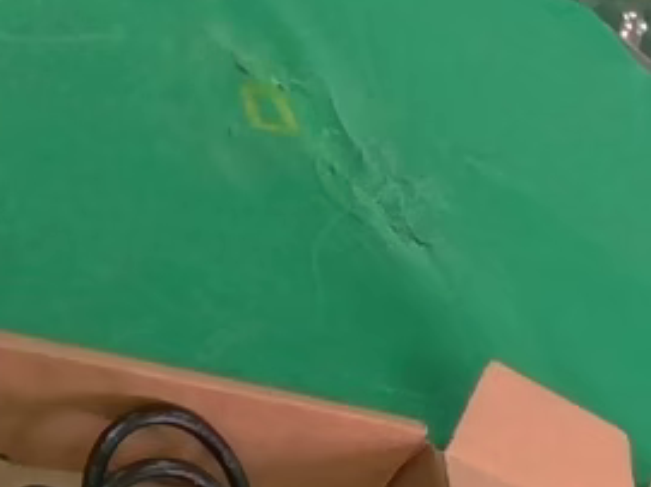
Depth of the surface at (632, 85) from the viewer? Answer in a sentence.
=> Along the camera's viewing axis, the surface at (632, 85) is 813 mm out.
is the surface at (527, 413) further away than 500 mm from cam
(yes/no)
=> no
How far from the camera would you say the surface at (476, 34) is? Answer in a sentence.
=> The surface at (476, 34) is at a depth of 714 mm.
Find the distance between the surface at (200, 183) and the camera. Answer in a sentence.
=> The depth of the surface at (200, 183) is 458 mm.
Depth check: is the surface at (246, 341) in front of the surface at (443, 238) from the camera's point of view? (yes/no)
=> yes
